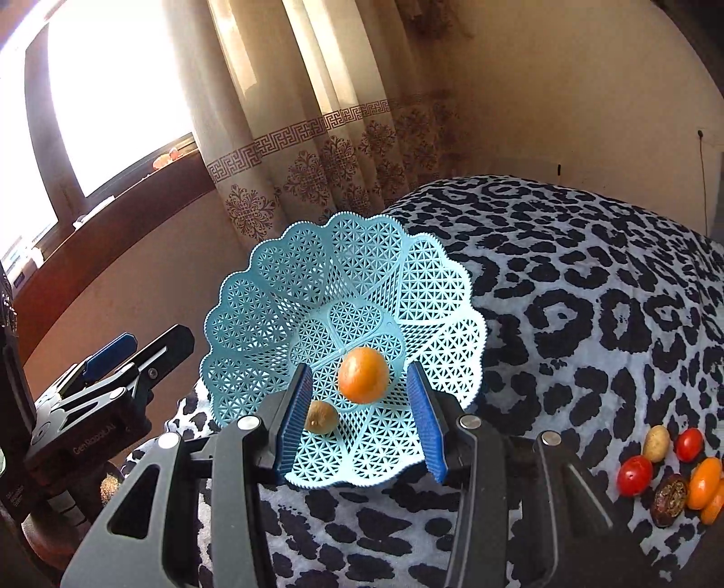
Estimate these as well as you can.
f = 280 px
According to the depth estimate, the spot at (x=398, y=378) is 0.202 m from the camera.
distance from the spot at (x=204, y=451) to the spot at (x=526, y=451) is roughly 0.098 m
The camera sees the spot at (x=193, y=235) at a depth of 0.569 m.
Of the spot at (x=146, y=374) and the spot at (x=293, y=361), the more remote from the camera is the spot at (x=293, y=361).
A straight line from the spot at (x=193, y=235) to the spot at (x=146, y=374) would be 0.588 m long.
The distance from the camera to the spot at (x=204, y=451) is 0.066 m.
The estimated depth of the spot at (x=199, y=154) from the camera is 0.513 m.
